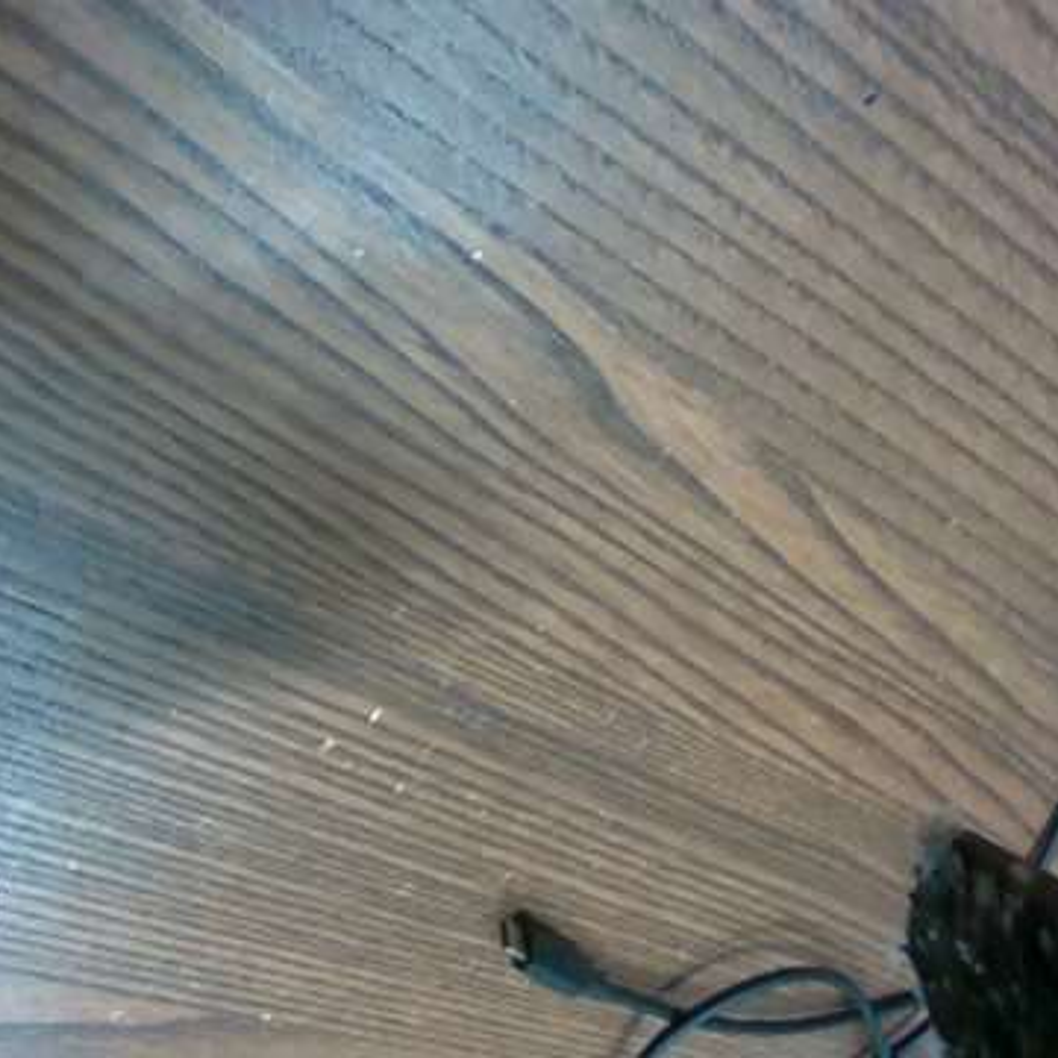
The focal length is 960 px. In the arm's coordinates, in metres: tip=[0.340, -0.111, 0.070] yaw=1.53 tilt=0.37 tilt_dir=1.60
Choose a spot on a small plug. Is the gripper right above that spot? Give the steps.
Small plug: pixel (539, 950)
Where the gripper would land: (287, 543)
Gap right in the image: about 0.053 m
Gap up in the image: about -0.117 m
Image right, in the arm's axes = (cos(yaw), sin(yaw)) = (cos(1.53), sin(1.53)) = (0.041, 0.999)
Image up, in the arm's axes = (-sin(yaw), cos(yaw)) = (-0.999, 0.041)
Move = gap right * image right + gap up * image up = 0.053 * (0.041, 0.999) + (-0.117) * (-0.999, 0.041) = (0.119, 0.048) m
New position = tip + move = (0.340, -0.111) + (0.119, 0.048) = (0.459, -0.063) m
Length of the move = sqrt(0.119^2 + 0.048^2) = 0.128 m
Lined up (within 0.02 m)? 0.128 >= 0.02, so no
